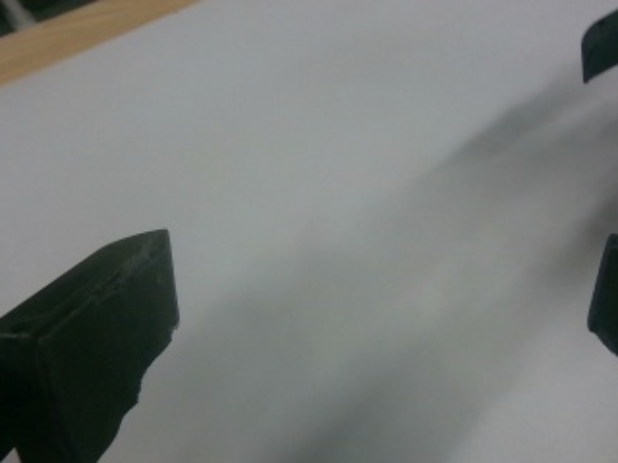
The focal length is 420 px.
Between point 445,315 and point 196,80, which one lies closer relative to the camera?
point 445,315

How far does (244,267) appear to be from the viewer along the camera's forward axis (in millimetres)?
215

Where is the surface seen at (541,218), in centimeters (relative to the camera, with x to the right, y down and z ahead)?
(12.7, -0.7, 21.8)

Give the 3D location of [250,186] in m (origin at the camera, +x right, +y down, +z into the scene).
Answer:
(-0.033, -0.026, 0.243)

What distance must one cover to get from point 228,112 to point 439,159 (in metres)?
0.137

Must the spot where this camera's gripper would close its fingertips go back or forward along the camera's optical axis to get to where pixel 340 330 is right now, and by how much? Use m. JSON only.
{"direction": "forward", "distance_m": 0.082}

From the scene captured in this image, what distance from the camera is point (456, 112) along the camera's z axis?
26.6 cm

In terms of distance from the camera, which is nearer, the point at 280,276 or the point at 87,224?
the point at 280,276

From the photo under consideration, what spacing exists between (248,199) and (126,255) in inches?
6.38

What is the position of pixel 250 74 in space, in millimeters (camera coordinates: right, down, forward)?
(-40, -110, 297)

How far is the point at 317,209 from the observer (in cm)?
23.1

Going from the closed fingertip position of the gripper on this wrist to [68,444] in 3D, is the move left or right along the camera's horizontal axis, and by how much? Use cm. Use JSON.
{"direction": "left", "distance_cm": 5.2}

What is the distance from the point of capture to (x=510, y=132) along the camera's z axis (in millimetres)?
254

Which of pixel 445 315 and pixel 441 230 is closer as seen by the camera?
pixel 445 315

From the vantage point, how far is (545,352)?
0.180m

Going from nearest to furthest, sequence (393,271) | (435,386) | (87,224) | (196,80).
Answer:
(435,386) → (393,271) → (87,224) → (196,80)

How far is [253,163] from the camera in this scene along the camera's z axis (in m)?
0.252

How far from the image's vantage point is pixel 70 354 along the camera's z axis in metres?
0.061

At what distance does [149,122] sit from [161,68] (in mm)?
55

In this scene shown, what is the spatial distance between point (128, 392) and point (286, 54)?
282 millimetres

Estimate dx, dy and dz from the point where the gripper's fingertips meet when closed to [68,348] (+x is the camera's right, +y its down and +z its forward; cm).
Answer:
(-5.2, 1.4, -5.0)

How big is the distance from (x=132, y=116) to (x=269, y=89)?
0.295ft

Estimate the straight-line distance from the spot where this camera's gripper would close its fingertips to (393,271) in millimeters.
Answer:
101

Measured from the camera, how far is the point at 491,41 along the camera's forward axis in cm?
30.4

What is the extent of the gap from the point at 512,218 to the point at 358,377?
11.9 cm

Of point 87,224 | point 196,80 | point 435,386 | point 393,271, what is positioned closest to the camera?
point 435,386

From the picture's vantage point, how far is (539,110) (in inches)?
10.33
